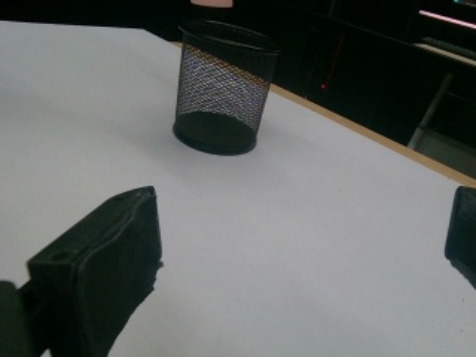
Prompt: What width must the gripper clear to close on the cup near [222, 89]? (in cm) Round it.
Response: approx. 8 centimetres

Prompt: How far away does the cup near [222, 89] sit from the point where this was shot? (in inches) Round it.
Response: approx. 10 inches

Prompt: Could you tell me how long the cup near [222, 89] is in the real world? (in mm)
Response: approx. 125 millimetres

